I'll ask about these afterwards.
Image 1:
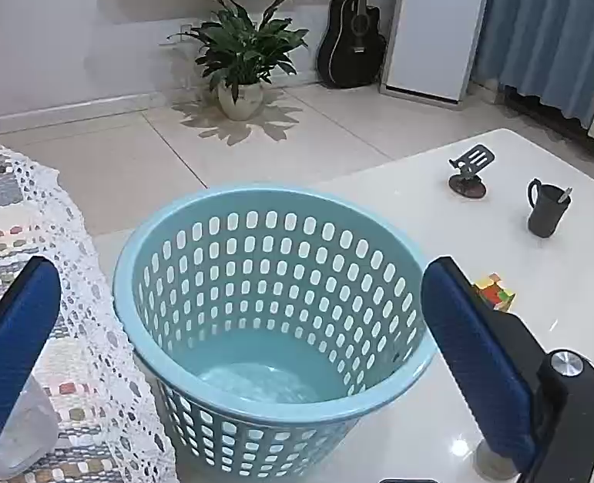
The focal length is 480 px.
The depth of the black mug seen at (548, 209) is thirty-five inches.
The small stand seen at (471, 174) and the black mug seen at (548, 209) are eight inches apart.
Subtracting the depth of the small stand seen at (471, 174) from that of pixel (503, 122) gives fifty-six inches.
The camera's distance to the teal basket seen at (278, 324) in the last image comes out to twenty-three inches.
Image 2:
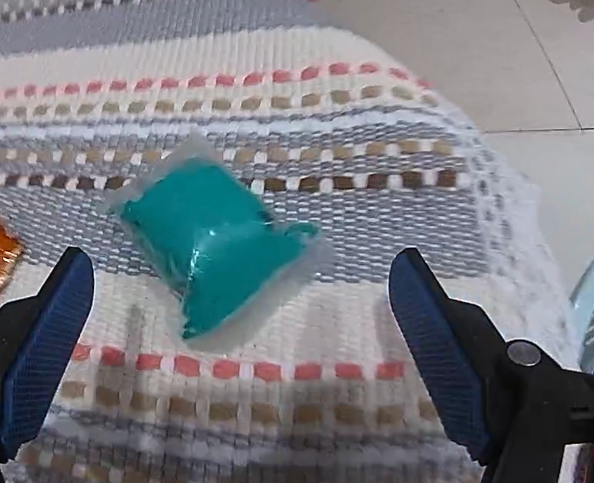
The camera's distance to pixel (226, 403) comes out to six inches.
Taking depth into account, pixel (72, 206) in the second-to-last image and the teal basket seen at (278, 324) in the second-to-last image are thirteen inches apart.
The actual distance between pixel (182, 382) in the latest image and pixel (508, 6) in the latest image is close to sixty-three inches.
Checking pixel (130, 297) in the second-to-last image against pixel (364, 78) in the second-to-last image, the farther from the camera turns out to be pixel (364, 78) in the second-to-last image.
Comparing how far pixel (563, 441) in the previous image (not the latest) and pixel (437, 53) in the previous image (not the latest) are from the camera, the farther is pixel (437, 53) in the previous image (not the latest).
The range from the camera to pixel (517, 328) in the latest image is six inches.
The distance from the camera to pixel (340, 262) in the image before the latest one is twenty inches.
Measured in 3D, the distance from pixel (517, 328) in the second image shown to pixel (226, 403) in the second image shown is four inches.
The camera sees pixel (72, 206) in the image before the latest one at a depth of twelve inches.
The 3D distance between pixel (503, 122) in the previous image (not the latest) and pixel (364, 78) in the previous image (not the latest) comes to thirty-three inches.
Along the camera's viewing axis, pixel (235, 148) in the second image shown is seven inches out.
